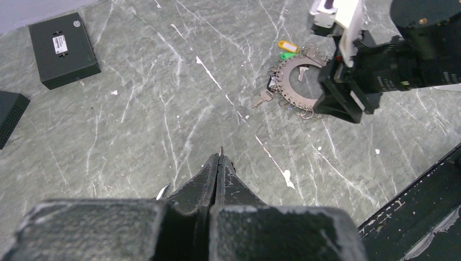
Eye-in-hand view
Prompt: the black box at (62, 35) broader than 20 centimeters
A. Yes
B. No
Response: B

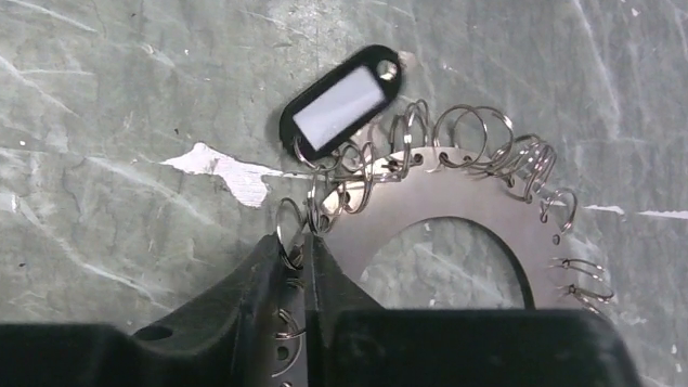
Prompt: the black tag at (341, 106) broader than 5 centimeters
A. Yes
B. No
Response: B

